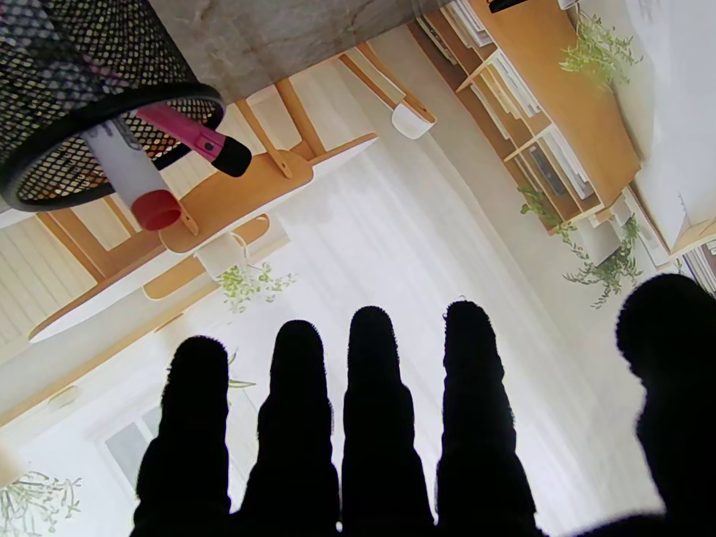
- Distance of the surface at (114, 203) from the lens (cm)?
- 44.8 centimeters
- How far back from the lens is the surface at (586, 450) (cm)?
- 48.1 centimeters
- Which sits closer to the camera, the surface at (339, 273) or the surface at (581, 230), in this frame?
- the surface at (339, 273)
- What is the depth value of the surface at (553, 451) (cm)?
- 46.9 centimeters
- I want to know how far the surface at (473, 87) is from the camera. I need it in cm.
- 53.3 centimeters
